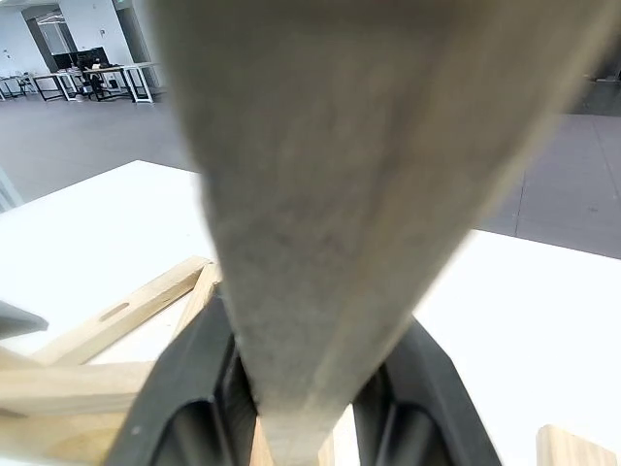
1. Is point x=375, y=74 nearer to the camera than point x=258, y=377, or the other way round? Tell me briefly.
The closer one is point x=375, y=74.
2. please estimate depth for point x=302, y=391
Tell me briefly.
6.5 centimeters from the camera.
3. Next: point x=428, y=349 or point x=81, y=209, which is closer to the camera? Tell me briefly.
Point x=428, y=349, by the look of it.
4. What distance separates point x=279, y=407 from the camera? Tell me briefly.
7.0 centimeters.
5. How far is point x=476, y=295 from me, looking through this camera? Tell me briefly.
The depth is 28.0 centimeters.
